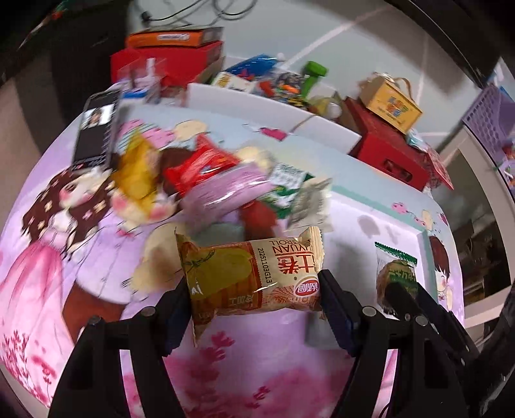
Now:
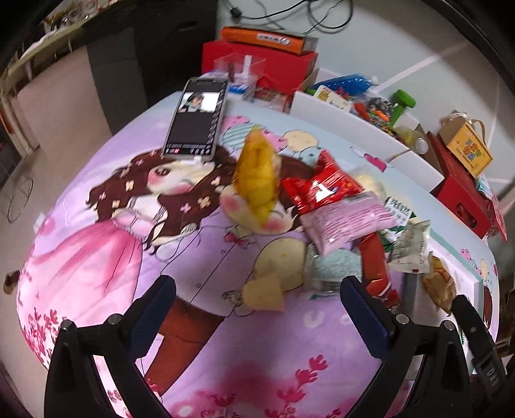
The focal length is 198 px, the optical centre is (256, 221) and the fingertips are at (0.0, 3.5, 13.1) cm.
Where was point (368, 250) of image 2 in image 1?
[249, 220]
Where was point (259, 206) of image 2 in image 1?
[142, 199]
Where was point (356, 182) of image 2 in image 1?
[233, 156]
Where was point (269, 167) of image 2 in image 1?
[143, 162]
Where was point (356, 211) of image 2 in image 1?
[223, 183]
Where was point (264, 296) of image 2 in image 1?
[149, 279]
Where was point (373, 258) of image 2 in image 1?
[255, 226]
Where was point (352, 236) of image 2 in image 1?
[222, 208]
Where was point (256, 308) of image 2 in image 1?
[145, 290]
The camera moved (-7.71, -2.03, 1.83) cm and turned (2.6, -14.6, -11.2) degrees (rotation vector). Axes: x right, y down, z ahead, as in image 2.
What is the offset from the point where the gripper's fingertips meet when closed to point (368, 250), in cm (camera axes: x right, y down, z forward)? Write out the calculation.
Match in image 1: (249, 220)
Lens distortion: too large to triangulate
Depth ≈ 19.4 cm
Right of the camera ≈ 12.4 cm
Down from the camera ≈ 3.3 cm
From the fingertips = (right, down, depth) - fingertips = (12.4, 3.3, 19.4) - (0.0, 3.5, 13.1) = (12.4, -0.2, 6.3) cm
Between the fingers? no
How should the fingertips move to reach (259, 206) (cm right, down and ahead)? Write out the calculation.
Match in image 1: (142, 199)
Lens distortion: too large to triangulate
Depth ≈ 22.3 cm
Right of the camera = (x - centre x) * depth / focal length = (259 - 256) * 22.3 / 198 = 0.3 cm
Down from the camera = (y - centre y) * depth / focal length = (206 - 221) * 22.3 / 198 = -1.7 cm
From the fingertips = (right, down, depth) - fingertips = (0.3, -1.7, 22.3) - (0.0, 3.5, 13.1) = (0.3, -5.2, 9.2) cm
Between the fingers? no
